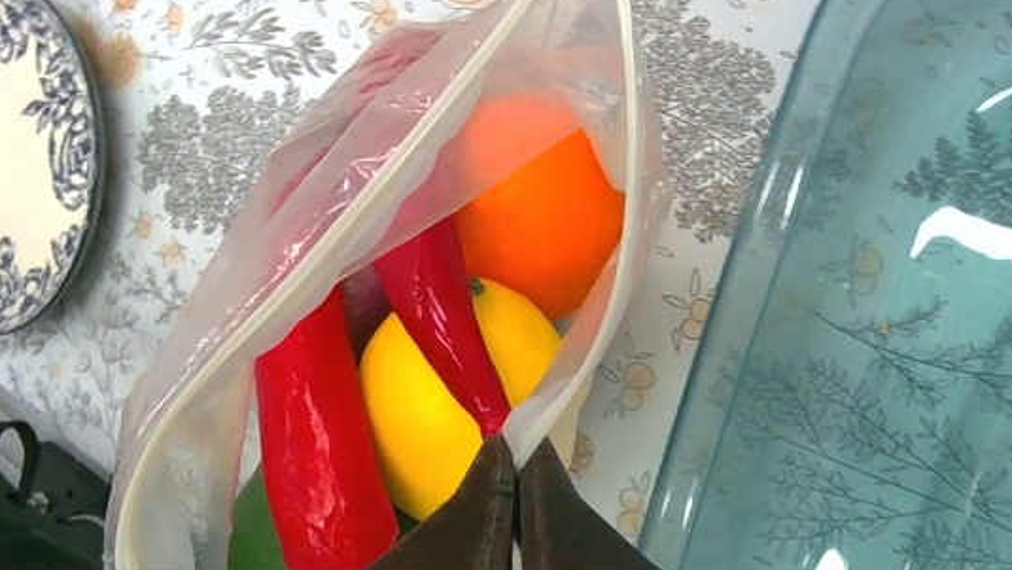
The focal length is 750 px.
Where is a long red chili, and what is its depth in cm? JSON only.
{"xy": [330, 506], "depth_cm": 18.3}
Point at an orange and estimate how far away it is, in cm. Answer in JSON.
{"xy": [540, 235], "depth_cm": 19.9}
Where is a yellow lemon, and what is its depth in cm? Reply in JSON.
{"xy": [426, 436], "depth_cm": 19.0}
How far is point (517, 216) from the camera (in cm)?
19.6
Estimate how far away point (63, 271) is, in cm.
44.2
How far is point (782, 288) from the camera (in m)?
0.275
